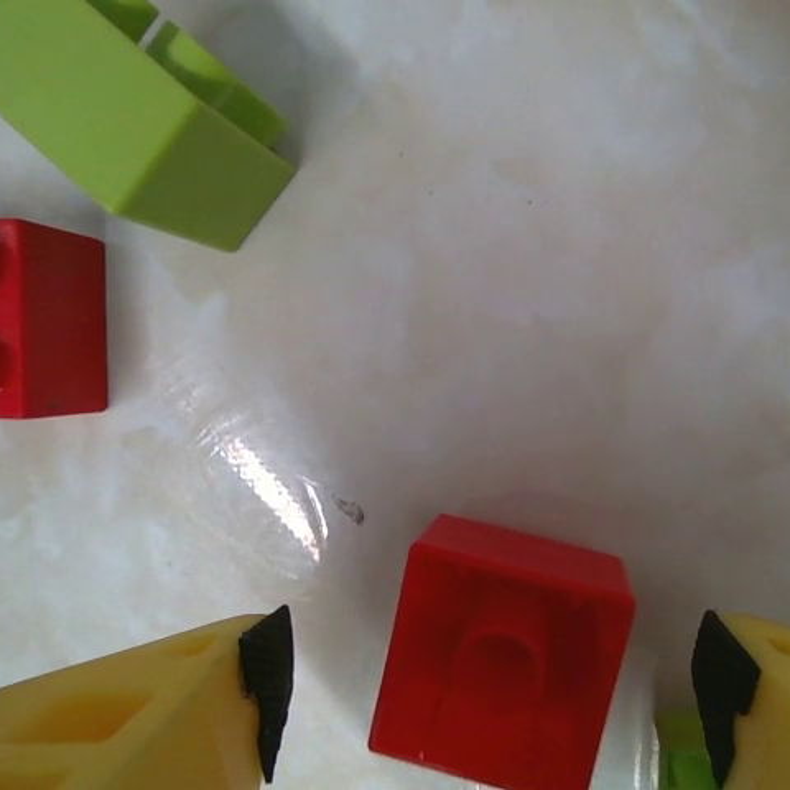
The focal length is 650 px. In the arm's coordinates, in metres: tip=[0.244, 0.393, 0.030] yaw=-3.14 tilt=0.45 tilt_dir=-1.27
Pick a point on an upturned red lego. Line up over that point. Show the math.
Upturned red lego: at (506, 659)
Going straight down, the gripper lands at: (491, 646)
Offset right in the image ~ 0.002 m
Offset up in the image ~ -0.001 m
Image right, in the arm's axes = (cos(yaw), sin(yaw)) = (cos(-3.14), sin(-3.14)) = (-1.000, -0.002)
Image up, in the arm's axes = (-sin(yaw), cos(yaw)) = (0.002, -1.000)
Move = offset right * image right + offset up * image up = 0.002 * (-1.000, -0.002) + (-0.001) * (0.002, -1.000) = (-0.002, 0.001) m
New position = tip + move = (0.244, 0.393) + (-0.002, 0.001) = (0.242, 0.394) m
Distance to move = sqrt((-0.002)**2 + 0.001**2) = 0.002 m
Already lined up (within 0.02 m)? 0.002 < 0.02, so yes
